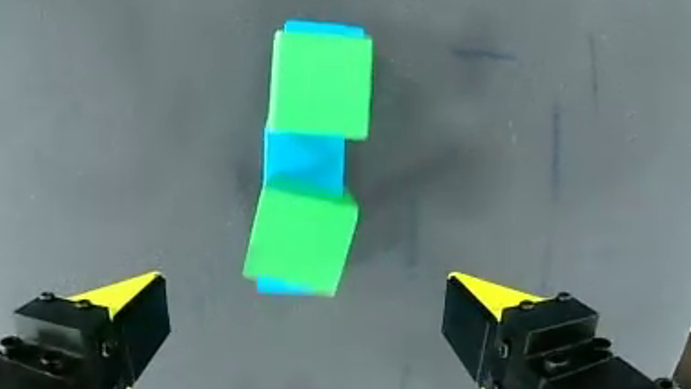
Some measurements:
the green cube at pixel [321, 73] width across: 2.9 cm.
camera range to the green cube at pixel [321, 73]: 11.1 cm.
